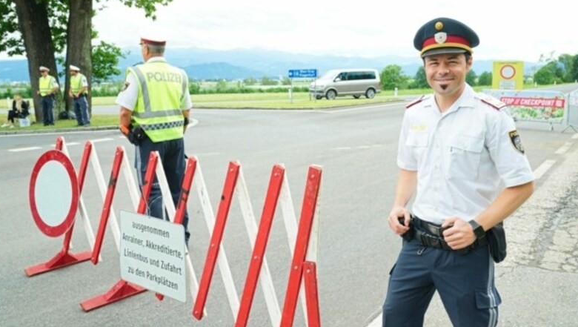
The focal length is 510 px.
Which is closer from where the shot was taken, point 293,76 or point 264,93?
point 293,76

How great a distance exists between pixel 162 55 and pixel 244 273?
7.22ft

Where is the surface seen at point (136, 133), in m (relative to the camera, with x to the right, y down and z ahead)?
(-1.40, -0.28, 4.70)

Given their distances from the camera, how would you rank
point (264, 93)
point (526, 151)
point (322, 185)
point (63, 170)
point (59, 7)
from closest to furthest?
point (63, 170) → point (322, 185) → point (526, 151) → point (59, 7) → point (264, 93)

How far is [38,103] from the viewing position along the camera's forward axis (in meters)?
17.9

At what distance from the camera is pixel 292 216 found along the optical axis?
9.60ft

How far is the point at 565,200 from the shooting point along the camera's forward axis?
21.8 feet

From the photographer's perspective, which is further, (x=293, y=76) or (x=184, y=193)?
(x=293, y=76)

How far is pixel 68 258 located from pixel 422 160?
3.70 m

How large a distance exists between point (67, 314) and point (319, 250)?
90.0 inches

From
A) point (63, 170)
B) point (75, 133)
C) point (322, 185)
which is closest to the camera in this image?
point (63, 170)

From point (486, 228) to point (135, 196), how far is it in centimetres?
306

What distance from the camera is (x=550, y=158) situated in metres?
9.95

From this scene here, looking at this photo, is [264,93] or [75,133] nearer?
[75,133]

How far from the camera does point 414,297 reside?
238cm

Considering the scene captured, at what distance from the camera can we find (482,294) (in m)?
2.19

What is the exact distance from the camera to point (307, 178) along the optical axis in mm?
2625

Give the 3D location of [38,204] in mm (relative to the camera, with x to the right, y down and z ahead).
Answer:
(-2231, 362, 4537)

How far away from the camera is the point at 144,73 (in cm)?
467

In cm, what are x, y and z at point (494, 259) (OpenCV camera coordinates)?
(92, 43, 226)

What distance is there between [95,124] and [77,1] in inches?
171

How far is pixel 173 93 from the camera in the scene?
16.0ft

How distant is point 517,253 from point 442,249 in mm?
2939
